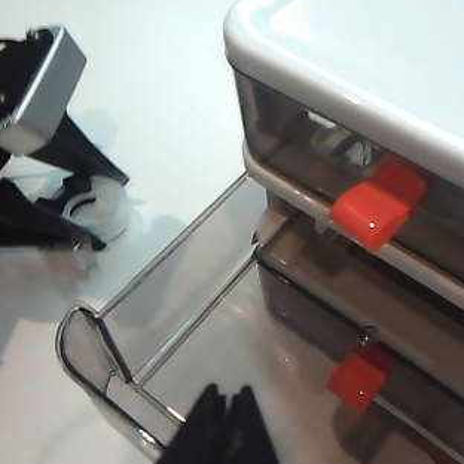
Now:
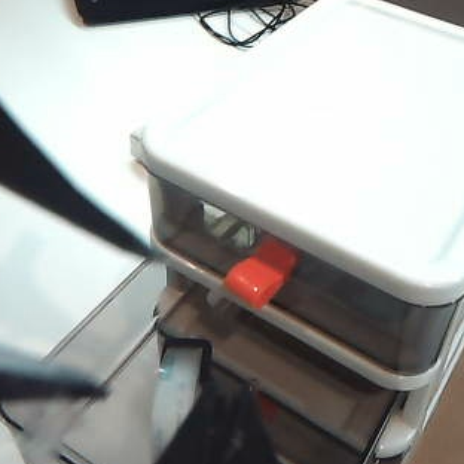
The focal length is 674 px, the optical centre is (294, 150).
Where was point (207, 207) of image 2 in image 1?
[311, 115]
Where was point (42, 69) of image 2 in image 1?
out of view
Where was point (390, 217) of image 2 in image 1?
out of view
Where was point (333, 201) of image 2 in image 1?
out of view
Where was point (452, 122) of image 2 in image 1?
out of view
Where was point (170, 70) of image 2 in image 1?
out of view
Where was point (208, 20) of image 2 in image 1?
out of view
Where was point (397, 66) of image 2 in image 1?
out of view
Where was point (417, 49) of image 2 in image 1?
out of view
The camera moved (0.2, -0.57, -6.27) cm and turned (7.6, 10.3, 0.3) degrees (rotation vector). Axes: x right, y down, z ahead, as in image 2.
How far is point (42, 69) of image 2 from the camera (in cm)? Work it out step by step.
In image 1: out of view, so can't triangulate
Depth by eye ≈ 73.1 cm
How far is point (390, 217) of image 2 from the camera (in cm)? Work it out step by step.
In image 1: out of view, so can't triangulate
Depth by eye ≈ 23.4 cm
